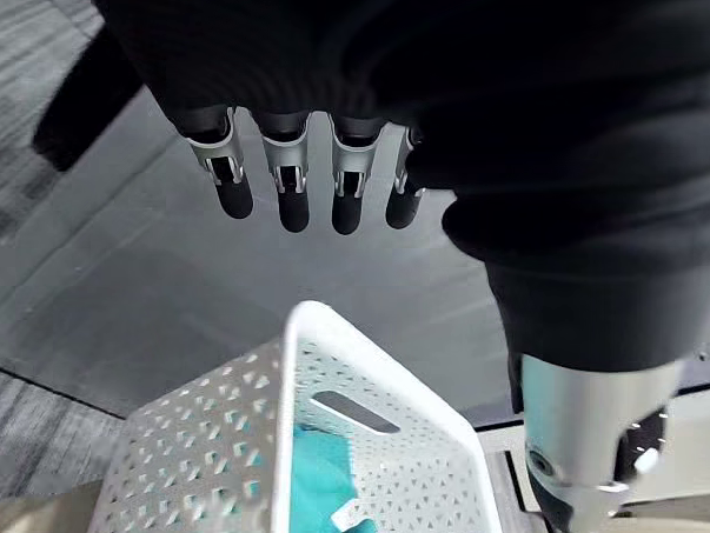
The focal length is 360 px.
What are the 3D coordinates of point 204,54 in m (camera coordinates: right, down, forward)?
(-0.025, -0.035, 0.061)

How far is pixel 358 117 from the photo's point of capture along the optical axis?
0.227ft

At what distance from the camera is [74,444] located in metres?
0.519

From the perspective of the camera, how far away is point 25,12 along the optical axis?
731 millimetres

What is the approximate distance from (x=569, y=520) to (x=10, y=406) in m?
0.663

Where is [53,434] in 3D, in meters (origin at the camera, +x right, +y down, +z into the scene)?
(-0.429, 0.240, 0.504)

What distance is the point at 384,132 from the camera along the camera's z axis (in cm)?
21.8

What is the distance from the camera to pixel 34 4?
2.481 ft

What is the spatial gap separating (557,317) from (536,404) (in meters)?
0.025

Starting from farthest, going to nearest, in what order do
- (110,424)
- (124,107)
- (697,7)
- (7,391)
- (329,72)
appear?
(110,424), (7,391), (124,107), (329,72), (697,7)

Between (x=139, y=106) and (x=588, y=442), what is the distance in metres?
0.255

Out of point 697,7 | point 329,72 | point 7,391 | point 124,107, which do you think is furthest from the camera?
point 7,391

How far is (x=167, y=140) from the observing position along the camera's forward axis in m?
0.223

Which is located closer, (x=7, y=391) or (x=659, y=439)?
(x=659, y=439)

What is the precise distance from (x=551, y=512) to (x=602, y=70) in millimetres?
102

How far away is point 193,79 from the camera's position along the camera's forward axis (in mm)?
67

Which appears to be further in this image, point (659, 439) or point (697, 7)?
point (659, 439)

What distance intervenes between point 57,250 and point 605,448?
36.2cm

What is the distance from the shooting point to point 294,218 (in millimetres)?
164

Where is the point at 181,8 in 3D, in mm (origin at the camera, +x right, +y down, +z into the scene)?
(-25, -37, 53)

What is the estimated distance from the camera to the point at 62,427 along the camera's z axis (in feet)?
1.689

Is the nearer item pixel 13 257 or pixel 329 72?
pixel 329 72
